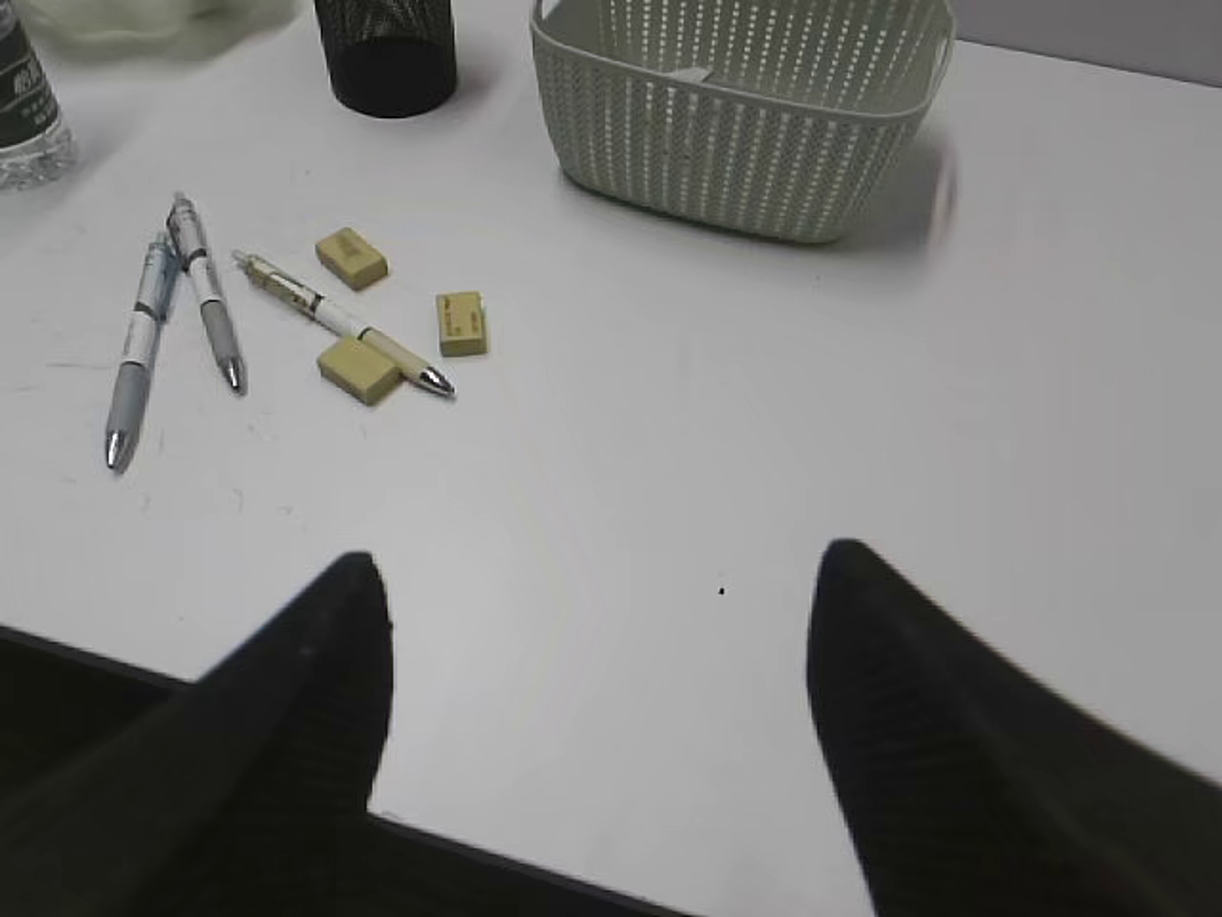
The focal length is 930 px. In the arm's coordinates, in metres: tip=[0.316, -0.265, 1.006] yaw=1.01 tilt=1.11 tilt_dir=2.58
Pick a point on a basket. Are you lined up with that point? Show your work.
Basket: at (749, 115)
Spot straight below the gripper: below the picture
Gap right in the picture ~ 0.075 m
Gap up in the picture ~ 0.333 m
Picture right, in the arm's axes = (cos(yaw), sin(yaw)) = (cos(1.01), sin(1.01)) = (0.532, 0.847)
Picture up, in the arm's axes = (-sin(yaw), cos(yaw)) = (-0.847, 0.532)
Move = gap right * picture right + gap up * picture up = 0.075 * (0.532, 0.847) + 0.333 * (-0.847, 0.532) = (-0.242, 0.241) m
Target = tip + move = (0.316, -0.265) + (-0.242, 0.241) = (0.074, -0.024) m
Length of the move = sqrt((-0.242)**2 + 0.241**2) = 0.342 m
Lined up (within 0.02 m)? 0.342 >= 0.02, so no
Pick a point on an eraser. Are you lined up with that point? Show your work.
Eraser: at (346, 253)
Spot straight below the gripper: below the picture
Gap right in the picture ~ -0.124 m
Gap up in the picture ~ 0.313 m
Picture right, in the arm's axes = (cos(yaw), sin(yaw)) = (cos(1.01), sin(1.01)) = (0.532, 0.847)
Picture up, in the arm's axes = (-sin(yaw), cos(yaw)) = (-0.847, 0.532)
Move = gap right * picture right + gap up * picture up = -0.124 * (0.532, 0.847) + 0.313 * (-0.847, 0.532) = (-0.331, 0.061) m
Target = tip + move = (0.316, -0.265) + (-0.331, 0.061) = (-0.015, -0.204) m
Length of the move = sqrt((-0.331)**2 + 0.061**2) = 0.337 m
Lined up (within 0.02 m)? 0.337 >= 0.02, so no
